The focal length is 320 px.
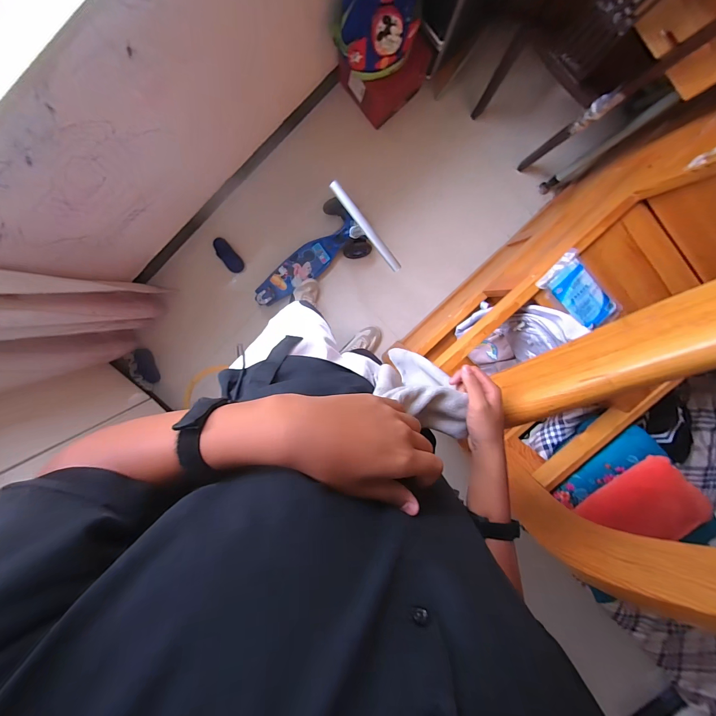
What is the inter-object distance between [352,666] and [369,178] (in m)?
1.66

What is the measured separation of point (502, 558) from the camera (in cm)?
42.1

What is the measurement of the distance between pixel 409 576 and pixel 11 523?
0.819 feet

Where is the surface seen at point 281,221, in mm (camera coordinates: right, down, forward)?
(-346, -620, 1463)

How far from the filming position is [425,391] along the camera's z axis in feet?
1.48

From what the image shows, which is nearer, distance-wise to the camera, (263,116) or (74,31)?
(74,31)

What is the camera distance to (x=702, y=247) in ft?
2.58

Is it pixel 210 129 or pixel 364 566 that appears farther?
pixel 210 129

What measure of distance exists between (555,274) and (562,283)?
0.03 metres

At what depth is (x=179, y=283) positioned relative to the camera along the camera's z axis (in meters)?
1.40

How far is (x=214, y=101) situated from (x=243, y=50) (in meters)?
0.16

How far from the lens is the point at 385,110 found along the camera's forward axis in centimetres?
131.8

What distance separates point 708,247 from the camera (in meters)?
0.77

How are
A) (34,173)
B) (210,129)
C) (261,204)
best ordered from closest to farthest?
1. (34,173)
2. (210,129)
3. (261,204)

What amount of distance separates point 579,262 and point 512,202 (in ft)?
2.46

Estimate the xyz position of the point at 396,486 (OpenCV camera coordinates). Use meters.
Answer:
(0.034, 0.114, 0.288)

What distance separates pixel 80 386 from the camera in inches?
43.45

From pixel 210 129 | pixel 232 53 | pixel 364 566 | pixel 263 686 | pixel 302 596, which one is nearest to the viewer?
pixel 263 686

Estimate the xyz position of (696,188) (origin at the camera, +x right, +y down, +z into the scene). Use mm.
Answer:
(805, -404, 769)

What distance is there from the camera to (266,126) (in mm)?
1204

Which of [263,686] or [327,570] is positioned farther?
[327,570]

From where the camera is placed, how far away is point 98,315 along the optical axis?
1.06 meters

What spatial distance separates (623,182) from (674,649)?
1758 millimetres
